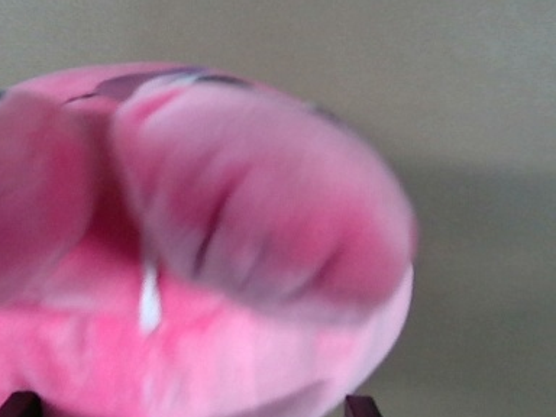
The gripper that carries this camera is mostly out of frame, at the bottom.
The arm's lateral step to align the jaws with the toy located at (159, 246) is 4 mm left.
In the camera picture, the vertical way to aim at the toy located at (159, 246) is up.
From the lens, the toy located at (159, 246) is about 105 mm away.
